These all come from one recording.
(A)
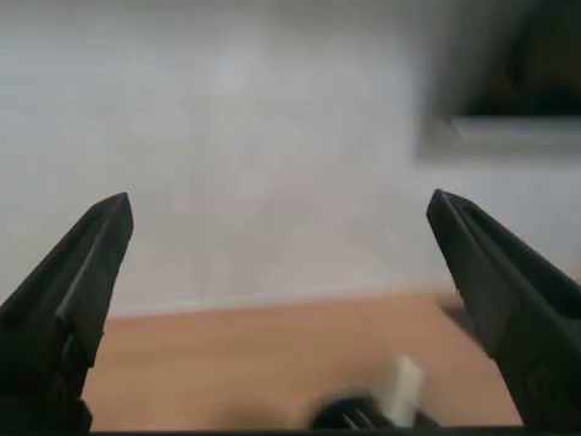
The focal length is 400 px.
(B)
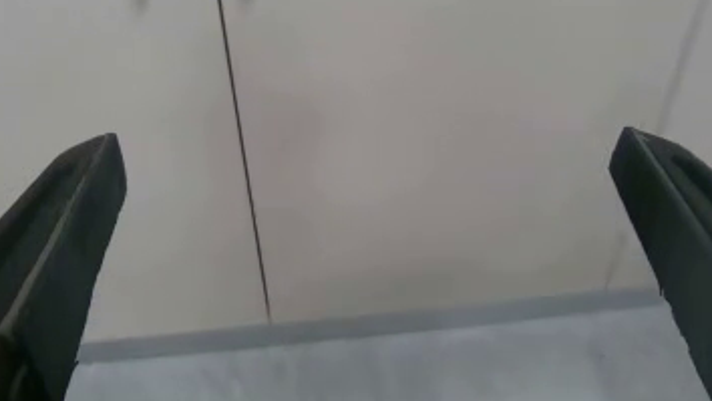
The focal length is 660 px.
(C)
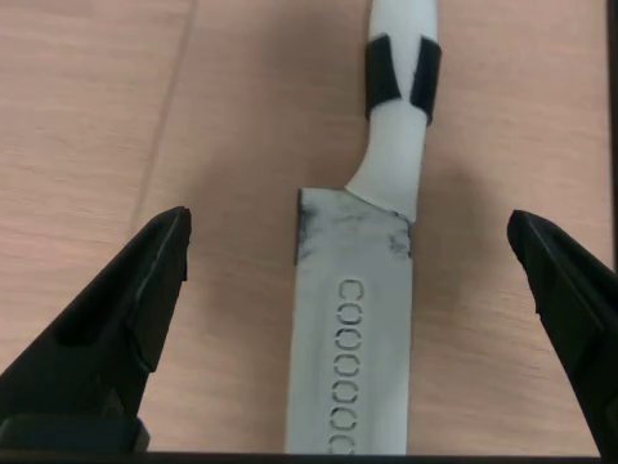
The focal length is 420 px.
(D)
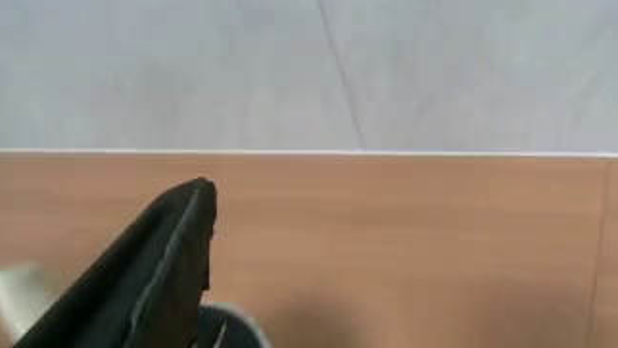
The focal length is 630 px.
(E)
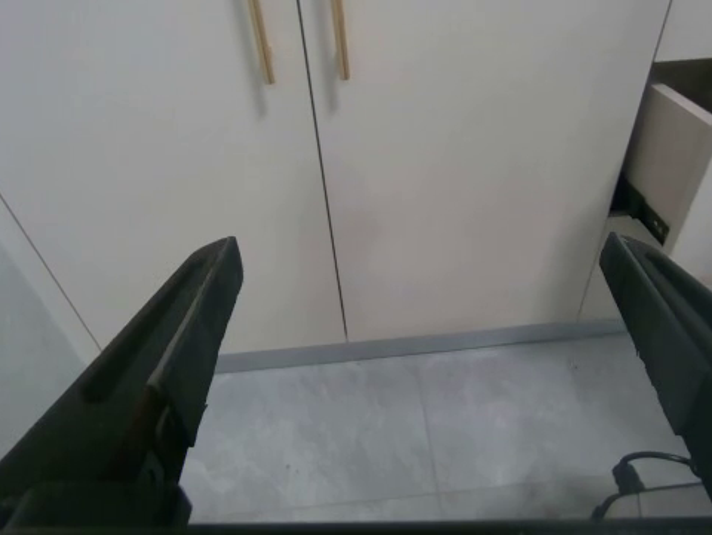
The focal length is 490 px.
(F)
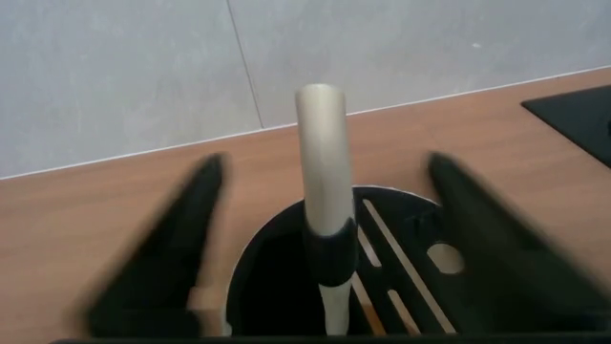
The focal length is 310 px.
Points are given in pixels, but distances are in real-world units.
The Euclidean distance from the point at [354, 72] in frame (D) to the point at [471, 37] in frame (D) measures 0.16 m.
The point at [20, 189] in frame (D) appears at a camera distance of 1.10 m.
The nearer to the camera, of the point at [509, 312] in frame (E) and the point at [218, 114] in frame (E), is the point at [218, 114] in frame (E).
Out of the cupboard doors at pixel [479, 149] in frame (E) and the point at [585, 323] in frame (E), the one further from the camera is the point at [585, 323] in frame (E).
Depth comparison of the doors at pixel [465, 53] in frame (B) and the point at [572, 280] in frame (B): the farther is the point at [572, 280] in frame (B).
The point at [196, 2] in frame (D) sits 0.84 m from the camera.
